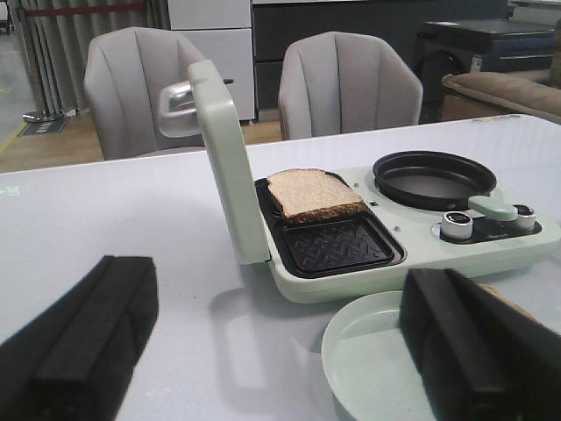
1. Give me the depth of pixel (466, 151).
About 89.6 cm
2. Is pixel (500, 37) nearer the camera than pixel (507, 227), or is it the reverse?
Pixel (507, 227)
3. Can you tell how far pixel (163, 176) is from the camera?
About 80.7 cm
